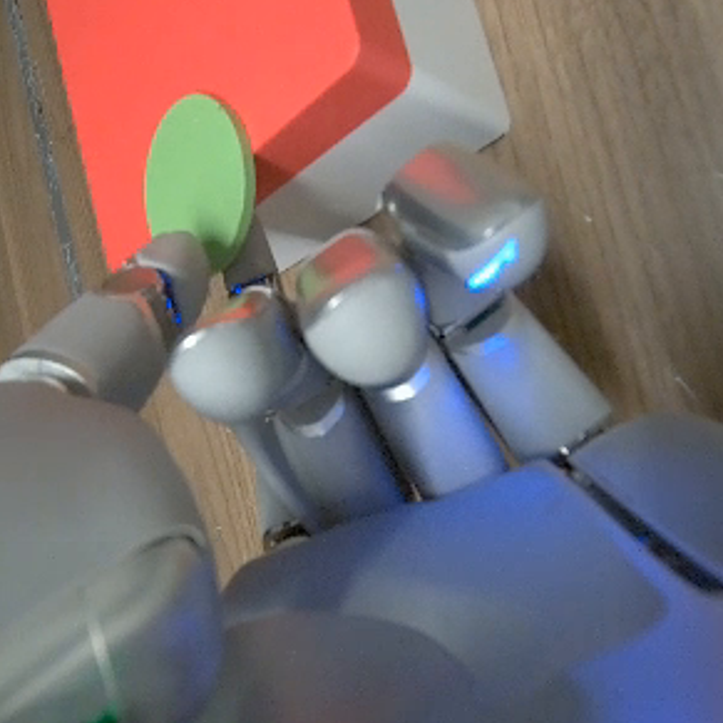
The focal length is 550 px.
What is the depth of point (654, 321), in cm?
16.3
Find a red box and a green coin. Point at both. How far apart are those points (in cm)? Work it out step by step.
Red box: at (242, 18), depth ≈ 15.0 cm
Green coin: at (197, 170), depth ≈ 16.1 cm
Difference in the image plane ≈ 3.7 cm
Depth difference = 16.1 - 15.0 = 1.1 cm
Distance = √(difference in the image plane² + depth difference²) = √(3.7² + 1.1²) = 3.9 cm
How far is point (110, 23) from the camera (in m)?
0.189
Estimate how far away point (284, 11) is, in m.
0.141
